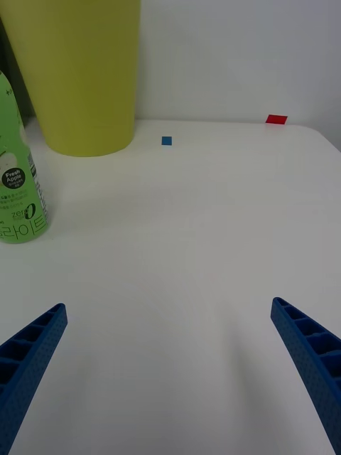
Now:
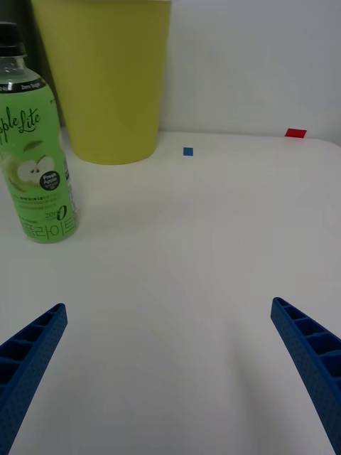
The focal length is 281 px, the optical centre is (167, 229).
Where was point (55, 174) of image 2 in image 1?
[19, 171]
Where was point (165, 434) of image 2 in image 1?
[138, 441]
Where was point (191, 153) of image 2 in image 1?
[170, 143]
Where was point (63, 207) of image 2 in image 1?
[31, 205]
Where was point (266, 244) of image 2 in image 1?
[245, 237]
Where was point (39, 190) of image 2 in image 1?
[2, 188]
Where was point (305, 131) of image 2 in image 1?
[286, 118]
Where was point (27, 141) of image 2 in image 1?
out of view
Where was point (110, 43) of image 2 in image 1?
[76, 26]
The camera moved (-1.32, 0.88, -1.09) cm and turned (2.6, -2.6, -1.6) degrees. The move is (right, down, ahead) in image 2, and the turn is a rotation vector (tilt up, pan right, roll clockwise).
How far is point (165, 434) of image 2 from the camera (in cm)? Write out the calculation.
Same point in image 1: (138, 441)
Lens distortion: too large to triangulate
Depth ≈ 18.4 cm
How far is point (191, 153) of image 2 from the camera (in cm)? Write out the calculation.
Same point in image 1: (170, 143)
Lens distortion: small
With the camera's turn undone = (170, 143) rotated by (-2.6, 2.6, 1.6) degrees = (185, 157)
Shift in x = 185 - 191 = -6 px, too small to triangulate
Depth ≈ 53.3 cm
